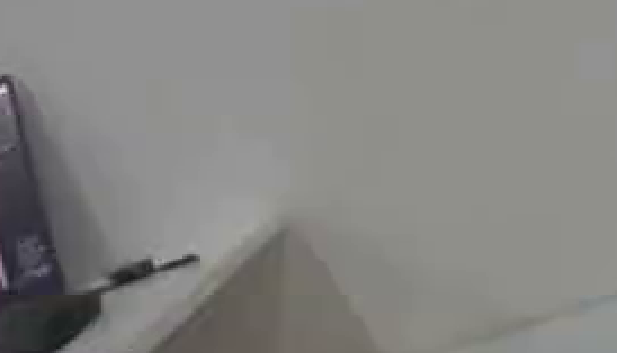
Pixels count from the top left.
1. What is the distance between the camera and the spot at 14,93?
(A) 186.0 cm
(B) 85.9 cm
(B) 85.9 cm
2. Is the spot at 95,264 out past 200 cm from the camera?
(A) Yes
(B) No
(B) No
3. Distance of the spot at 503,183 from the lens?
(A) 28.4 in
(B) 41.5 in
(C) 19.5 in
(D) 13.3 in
(A) 28.4 in
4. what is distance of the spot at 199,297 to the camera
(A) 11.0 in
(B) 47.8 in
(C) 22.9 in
(C) 22.9 in
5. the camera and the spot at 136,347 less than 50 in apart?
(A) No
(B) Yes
(B) Yes
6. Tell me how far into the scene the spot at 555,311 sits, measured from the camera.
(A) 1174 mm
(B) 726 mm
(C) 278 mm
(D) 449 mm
(B) 726 mm
